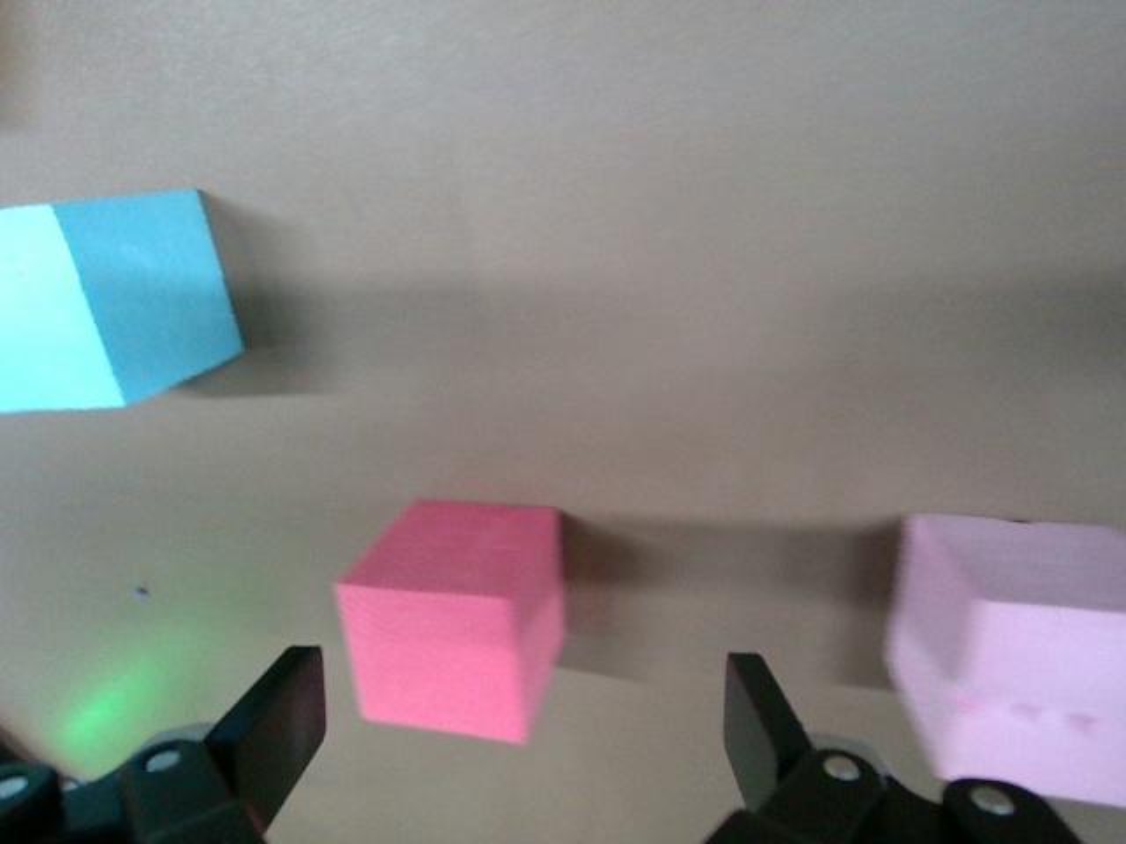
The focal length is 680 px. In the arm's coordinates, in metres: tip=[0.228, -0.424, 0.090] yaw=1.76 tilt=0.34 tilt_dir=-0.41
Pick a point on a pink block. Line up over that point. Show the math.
Pink block: pixel (451, 605)
Where the gripper would land: (593, 501)
Error right in the picture ≈ -0.034 m
Error up in the picture ≈ -0.006 m
Picture right, in the arm's axes = (cos(yaw), sin(yaw)) = (cos(1.76), sin(1.76)) = (-0.188, 0.982)
Picture up, in the arm's axes = (-sin(yaw), cos(yaw)) = (-0.982, -0.188)
Move = error right · picture right + error up · picture up = -0.034 · (-0.188, 0.982) + (-0.006) · (-0.982, -0.188) = (0.012, -0.032) m
Target = tip + move = (0.228, -0.424) + (0.012, -0.032) = (0.240, -0.456) m
Length of the move = √(0.012² + (-0.032)²) = 0.034 m
Lined up before moving (within 0.02 m)? 0.034 ≥ 0.02, so no
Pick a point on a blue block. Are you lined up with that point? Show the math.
Blue block: pixel (115, 303)
Where the gripper would land: (593, 501)
Error right in the picture ≈ -0.139 m
Error up in the picture ≈ 0.082 m
Picture right, in the arm's axes = (cos(yaw), sin(yaw)) = (cos(1.76), sin(1.76)) = (-0.188, 0.982)
Picture up, in the arm's axes = (-sin(yaw), cos(yaw)) = (-0.982, -0.188)
Move = error right · picture right + error up · picture up = -0.139 · (-0.188, 0.982) + 0.082 · (-0.982, -0.188) = (-0.054, -0.152) m
Target = tip + move = (0.228, -0.424) + (-0.054, -0.152) = (0.174, -0.576) m
Length of the move = √((-0.054)² + (-0.152)²) = 0.161 m
Lined up (within 0.02 m)? 0.161 ≥ 0.02, so no
